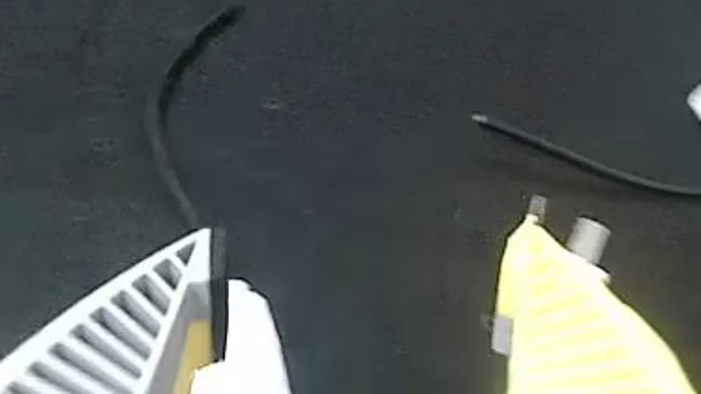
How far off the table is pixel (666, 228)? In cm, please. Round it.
approx. 0 cm

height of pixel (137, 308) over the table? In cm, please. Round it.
approx. 11 cm

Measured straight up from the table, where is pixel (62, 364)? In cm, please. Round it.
approx. 12 cm

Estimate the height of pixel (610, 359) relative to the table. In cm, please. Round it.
approx. 13 cm

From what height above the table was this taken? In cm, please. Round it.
approx. 22 cm

